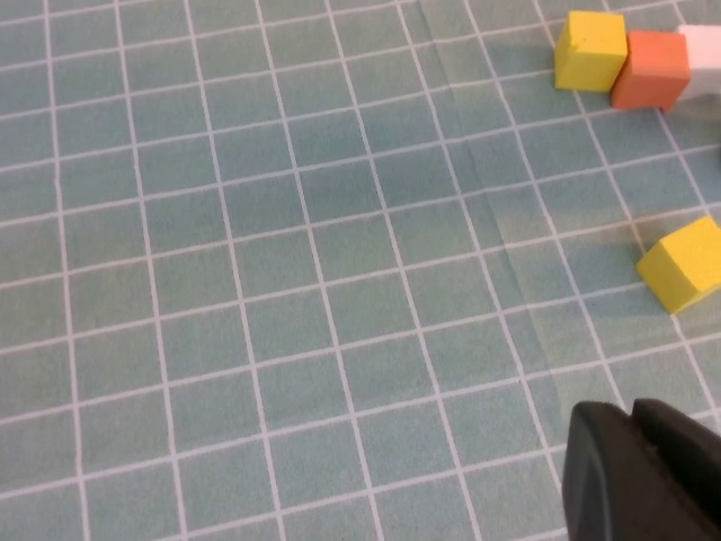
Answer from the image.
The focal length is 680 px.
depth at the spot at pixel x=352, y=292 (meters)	0.400
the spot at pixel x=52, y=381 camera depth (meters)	0.376
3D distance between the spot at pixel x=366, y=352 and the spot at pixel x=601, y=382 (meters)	0.130
